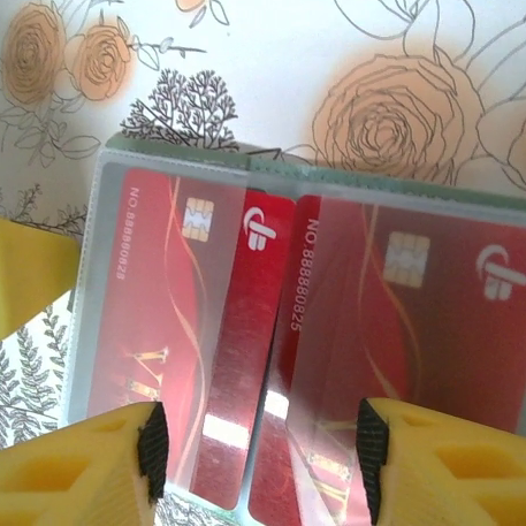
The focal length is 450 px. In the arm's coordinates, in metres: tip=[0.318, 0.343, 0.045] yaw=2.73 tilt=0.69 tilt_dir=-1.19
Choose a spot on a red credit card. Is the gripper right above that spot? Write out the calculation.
Red credit card: pixel (256, 284)
Going straight down, the gripper lands at: (300, 397)
Gap right in the image ≈ -0.011 m
Gap up in the image ≈ 0.027 m
Image right, in the arm's axes = (cos(yaw), sin(yaw)) = (cos(2.73), sin(2.73)) = (-0.916, 0.400)
Image up, in the arm's axes = (-sin(yaw), cos(yaw)) = (-0.400, -0.916)
Move = gap right × image right + gap up × image up = -0.011 × (-0.916, 0.400) + 0.027 × (-0.400, -0.916) = (-0.001, -0.029) m
New position = tip + move = (0.318, 0.343) + (-0.001, -0.029) = (0.317, 0.314) m
Length of the move = √((-0.001)² + (-0.029)²) = 0.029 m
Lined up (within 0.02 m)? 0.029 ≥ 0.02, so no
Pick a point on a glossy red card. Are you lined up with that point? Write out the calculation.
Glossy red card: pixel (178, 223)
Going straight down, the gripper lands at: (300, 397)
Gap right in the image ≈ -0.033 m
Gap up in the image ≈ 0.043 m
Image right, in the arm's axes = (cos(yaw), sin(yaw)) = (cos(2.73), sin(2.73)) = (-0.916, 0.400)
Image up, in the arm's axes = (-sin(yaw), cos(yaw)) = (-0.400, -0.916)
Move = gap right × image right + gap up × image up = -0.033 × (-0.916, 0.400) + 0.043 × (-0.400, -0.916) = (0.013, -0.053) m
New position = tip + move = (0.318, 0.343) + (0.013, -0.053) = (0.331, 0.290) m
Length of the move = √(0.013² + (-0.053)²) = 0.055 m
Lined up (within 0.02 m)? 0.055 ≥ 0.02, so no
